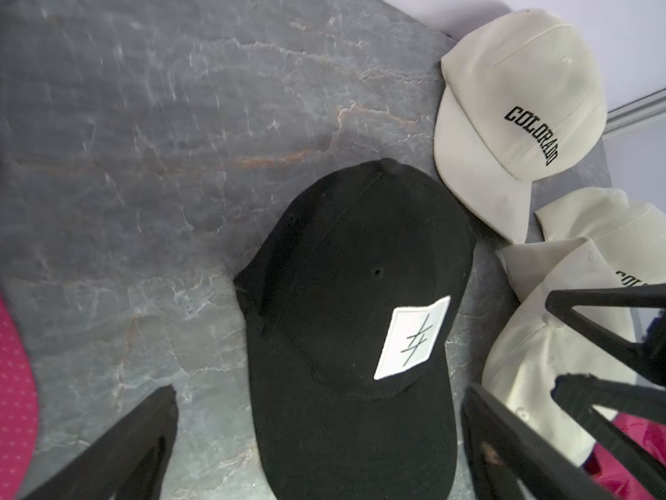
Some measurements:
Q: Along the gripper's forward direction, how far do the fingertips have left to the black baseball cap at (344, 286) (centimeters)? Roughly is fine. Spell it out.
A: Seven centimetres
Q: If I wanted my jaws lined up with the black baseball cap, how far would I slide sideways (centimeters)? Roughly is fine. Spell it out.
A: Two centimetres to the right
